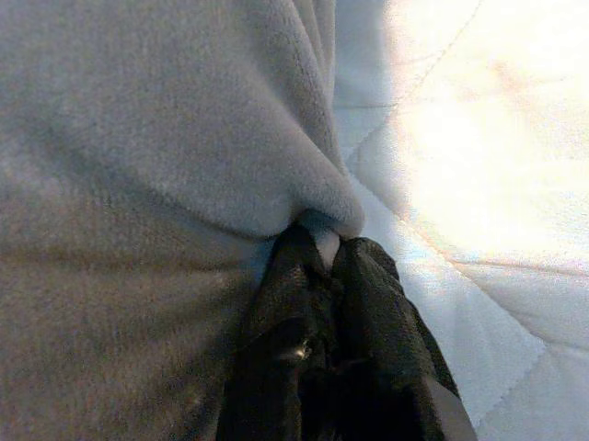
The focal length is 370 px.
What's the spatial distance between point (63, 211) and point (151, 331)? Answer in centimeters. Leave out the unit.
2.4
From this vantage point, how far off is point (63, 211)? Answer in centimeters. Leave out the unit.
5.4
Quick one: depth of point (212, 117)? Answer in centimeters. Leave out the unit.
6.0
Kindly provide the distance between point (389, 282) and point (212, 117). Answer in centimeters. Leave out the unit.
4.5
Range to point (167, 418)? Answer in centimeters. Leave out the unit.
6.3
